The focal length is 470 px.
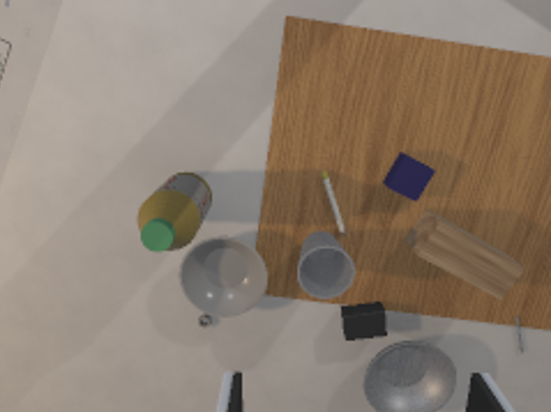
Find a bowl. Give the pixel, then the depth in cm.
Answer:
(222, 277), 60.7 cm

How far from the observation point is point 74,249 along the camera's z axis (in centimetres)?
60.5

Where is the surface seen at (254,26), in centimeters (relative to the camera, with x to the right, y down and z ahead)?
(-2.2, -19.5, 53.4)

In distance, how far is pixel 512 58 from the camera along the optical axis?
0.538 m

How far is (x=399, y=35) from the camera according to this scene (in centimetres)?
53.3

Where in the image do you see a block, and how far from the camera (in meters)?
[409,176], 0.546 meters

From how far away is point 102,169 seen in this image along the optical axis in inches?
22.73

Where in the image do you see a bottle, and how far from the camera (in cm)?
[174,212], 45.9 cm

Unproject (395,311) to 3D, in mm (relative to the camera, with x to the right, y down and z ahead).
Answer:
(164, 147, 624)

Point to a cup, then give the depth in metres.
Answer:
[323, 265], 0.593 metres

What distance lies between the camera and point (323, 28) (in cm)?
53.2

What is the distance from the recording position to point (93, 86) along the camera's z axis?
21.75 inches

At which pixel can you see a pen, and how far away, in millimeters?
(333, 203), 577 millimeters

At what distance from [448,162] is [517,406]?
39.3 centimetres

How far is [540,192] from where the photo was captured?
0.577 metres

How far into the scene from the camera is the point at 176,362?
649 millimetres
